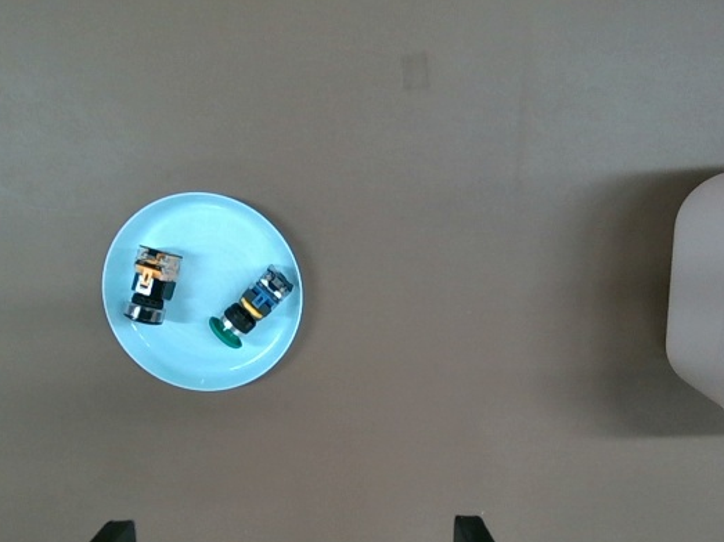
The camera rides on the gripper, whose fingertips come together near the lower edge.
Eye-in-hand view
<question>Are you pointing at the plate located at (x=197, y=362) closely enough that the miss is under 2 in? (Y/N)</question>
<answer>N.</answer>
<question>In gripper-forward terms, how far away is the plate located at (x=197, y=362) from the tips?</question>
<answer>35.9 cm.</answer>
